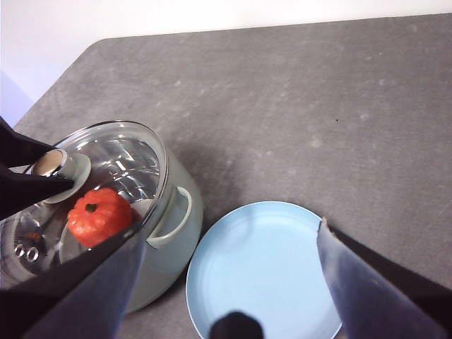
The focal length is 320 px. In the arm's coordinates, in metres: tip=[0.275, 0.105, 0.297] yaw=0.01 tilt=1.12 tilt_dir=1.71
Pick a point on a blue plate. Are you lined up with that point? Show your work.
Blue plate: at (255, 265)
Spot straight below the gripper: below the image
Gap right in the image ≈ -0.038 m
Gap up in the image ≈ 0.115 m
Image right, in the arm's axes = (cos(yaw), sin(yaw)) = (cos(0.01), sin(0.01)) = (1.000, 0.010)
Image up, in the arm's axes = (-sin(yaw), cos(yaw)) = (-0.010, 1.000)
Move = gap right × image right + gap up × image up = -0.038 × (1.000, 0.010) + 0.115 × (-0.010, 1.000) = (-0.039, 0.115) m
Target = tip + move = (0.275, 0.105) + (-0.039, 0.115) = (0.236, 0.220) m
Distance to move = √((-0.039)² + 0.115²) = 0.121 m
Lined up (within 0.02 m)? 0.121 ≥ 0.02, so no
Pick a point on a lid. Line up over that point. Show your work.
Lid: at (124, 151)
Spot straight below the gripper: below the image
Gap right in the image ≈ -0.206 m
Gap up in the image ≈ 0.262 m
Image right, in the arm's axes = (cos(yaw), sin(yaw)) = (cos(0.01), sin(0.01)) = (1.000, 0.010)
Image up, in the arm's axes = (-sin(yaw), cos(yaw)) = (-0.010, 1.000)
Move = gap right × image right + gap up × image up = -0.206 × (1.000, 0.010) + 0.262 × (-0.010, 1.000) = (-0.209, 0.260) m
Target = tip + move = (0.275, 0.105) + (-0.209, 0.260) = (0.066, 0.365) m
Distance to move = √((-0.209)² + 0.260²) = 0.334 m
Lined up before moving (within 0.02 m)? 0.334 ≥ 0.02, so no
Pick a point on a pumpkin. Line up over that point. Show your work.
Pumpkin: at (101, 213)
Spot straight below the gripper: below the image
Gap right in the image ≈ -0.213 m
Gap up in the image ≈ 0.157 m
Image right, in the arm's axes = (cos(yaw), sin(yaw)) = (cos(0.01), sin(0.01)) = (1.000, 0.010)
Image up, in the arm's axes = (-sin(yaw), cos(yaw)) = (-0.010, 1.000)
Move = gap right × image right + gap up × image up = -0.213 × (1.000, 0.010) + 0.157 × (-0.010, 1.000) = (-0.215, 0.155) m
Target = tip + move = (0.275, 0.105) + (-0.215, 0.155) = (0.060, 0.260) m
Distance to move = √((-0.215)² + 0.155²) = 0.265 m
Lined up before moving (within 0.02 m)? 0.265 ≥ 0.02, so no
